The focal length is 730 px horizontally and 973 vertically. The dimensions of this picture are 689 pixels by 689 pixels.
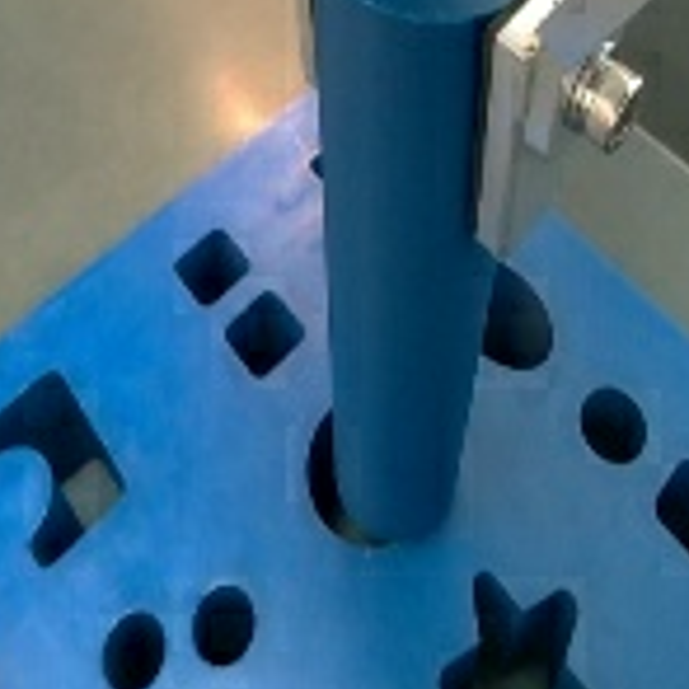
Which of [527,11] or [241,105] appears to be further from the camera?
[241,105]

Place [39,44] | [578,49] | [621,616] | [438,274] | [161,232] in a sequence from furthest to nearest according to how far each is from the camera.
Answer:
[39,44] > [161,232] > [621,616] > [438,274] > [578,49]

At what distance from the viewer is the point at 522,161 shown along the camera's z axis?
0.113m

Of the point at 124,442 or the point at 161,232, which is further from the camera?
the point at 161,232

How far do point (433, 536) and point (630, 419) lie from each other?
0.259ft

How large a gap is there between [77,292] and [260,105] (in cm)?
15.4

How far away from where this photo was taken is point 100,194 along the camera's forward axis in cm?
36.9

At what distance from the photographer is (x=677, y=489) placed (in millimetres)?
246

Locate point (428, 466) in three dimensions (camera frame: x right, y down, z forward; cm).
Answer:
(2.1, 2.2, 18.2)

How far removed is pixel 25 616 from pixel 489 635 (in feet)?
0.471

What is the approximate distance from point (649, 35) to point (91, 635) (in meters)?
0.319

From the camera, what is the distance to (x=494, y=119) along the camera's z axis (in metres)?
0.110

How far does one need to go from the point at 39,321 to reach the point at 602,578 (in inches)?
8.06

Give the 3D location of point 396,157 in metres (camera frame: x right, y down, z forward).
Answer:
(0.008, -0.023, 0.118)

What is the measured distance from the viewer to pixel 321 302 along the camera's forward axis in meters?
0.271

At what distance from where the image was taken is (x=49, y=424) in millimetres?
276

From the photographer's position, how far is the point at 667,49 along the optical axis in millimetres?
349

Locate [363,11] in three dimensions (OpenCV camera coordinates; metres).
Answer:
(0.003, -0.036, 0.103)

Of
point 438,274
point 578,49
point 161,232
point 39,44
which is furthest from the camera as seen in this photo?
point 39,44

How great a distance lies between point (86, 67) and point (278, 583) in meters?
0.283

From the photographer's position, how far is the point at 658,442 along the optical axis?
9.43 inches

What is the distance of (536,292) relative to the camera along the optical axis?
269 millimetres

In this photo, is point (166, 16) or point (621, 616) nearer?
point (621, 616)
